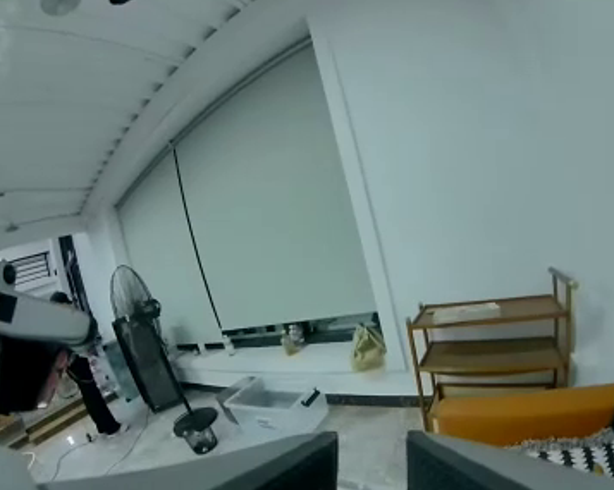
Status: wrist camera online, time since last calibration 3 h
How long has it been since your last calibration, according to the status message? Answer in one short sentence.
It has been 3 h since the last calibration.

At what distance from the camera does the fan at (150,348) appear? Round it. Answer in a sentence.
The camera sees the fan at (150,348) at a depth of 2.4 meters.

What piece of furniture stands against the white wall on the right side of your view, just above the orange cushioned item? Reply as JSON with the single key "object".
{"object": "wooden shelf"}

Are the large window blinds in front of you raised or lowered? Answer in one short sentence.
The blinds are lowered most of the way down.

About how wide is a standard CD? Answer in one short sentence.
A standard CD is about 12 centimetres across.

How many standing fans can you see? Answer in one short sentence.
I can see one standing fan.

